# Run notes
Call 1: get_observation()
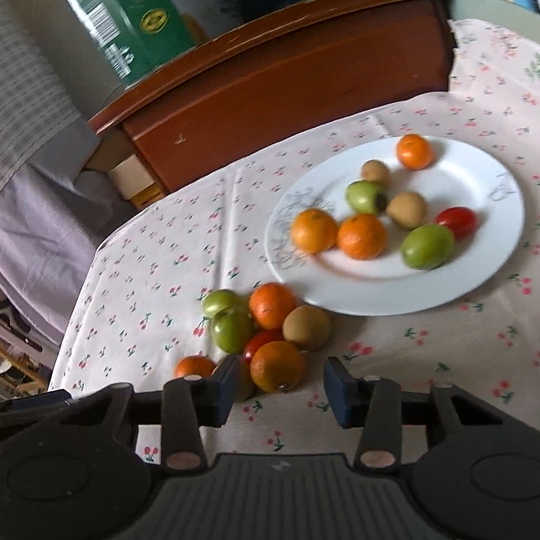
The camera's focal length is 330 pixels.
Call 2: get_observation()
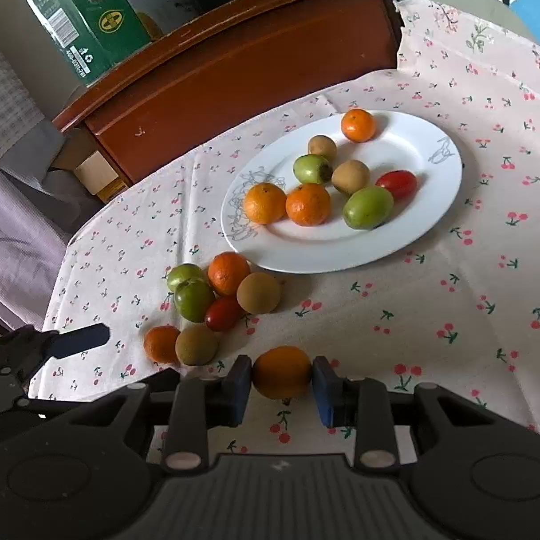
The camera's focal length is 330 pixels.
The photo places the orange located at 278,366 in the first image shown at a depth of 17.2 centimeters.
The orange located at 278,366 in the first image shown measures 3.1 centimeters across.
